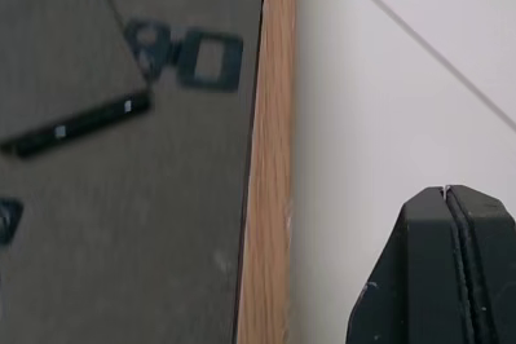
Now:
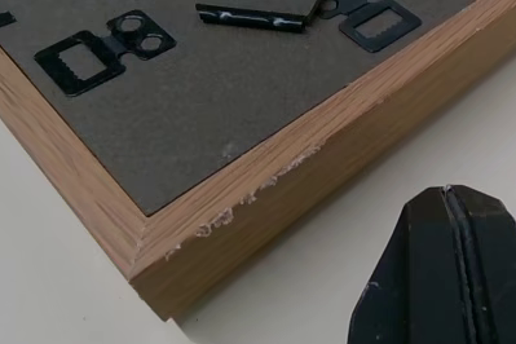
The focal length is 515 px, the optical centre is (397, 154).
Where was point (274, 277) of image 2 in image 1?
out of view
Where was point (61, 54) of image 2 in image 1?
out of view
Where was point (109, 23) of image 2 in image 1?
out of view
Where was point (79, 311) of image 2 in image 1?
out of view
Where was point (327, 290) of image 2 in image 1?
out of view
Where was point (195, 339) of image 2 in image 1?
out of view
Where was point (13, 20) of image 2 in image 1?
out of view
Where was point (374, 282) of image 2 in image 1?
on the gripper
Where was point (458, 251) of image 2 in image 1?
on the gripper
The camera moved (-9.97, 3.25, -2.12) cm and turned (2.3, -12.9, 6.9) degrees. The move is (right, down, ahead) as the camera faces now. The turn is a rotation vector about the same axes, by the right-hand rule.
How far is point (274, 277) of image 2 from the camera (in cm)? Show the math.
In image 1: out of view, so can't triangulate
Estimated depth ≈ 12.5 cm
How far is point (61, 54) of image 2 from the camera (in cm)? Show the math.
In image 1: out of view, so can't triangulate
Estimated depth ≈ 12.8 cm
